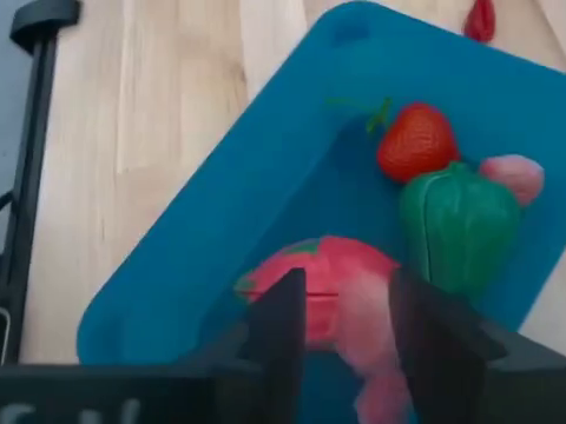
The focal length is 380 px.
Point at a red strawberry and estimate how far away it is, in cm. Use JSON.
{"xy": [418, 148], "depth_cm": 17.4}
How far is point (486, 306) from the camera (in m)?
0.158
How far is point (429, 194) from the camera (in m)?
0.154
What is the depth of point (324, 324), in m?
0.140
